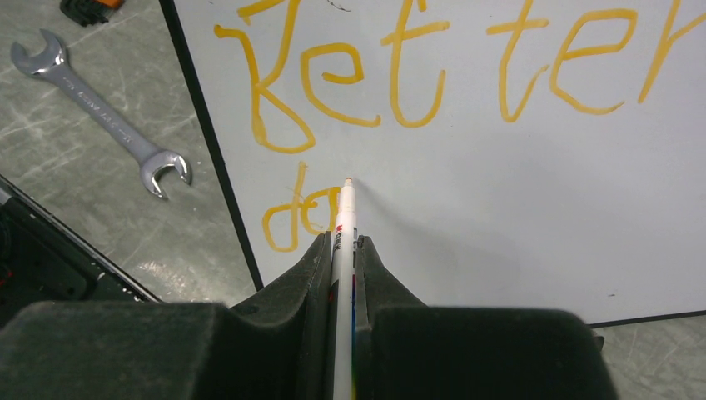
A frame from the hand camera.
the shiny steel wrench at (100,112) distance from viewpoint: 344 mm
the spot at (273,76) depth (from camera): 168 mm
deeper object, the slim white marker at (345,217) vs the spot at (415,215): the spot at (415,215)
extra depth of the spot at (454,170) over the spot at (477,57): 34 mm
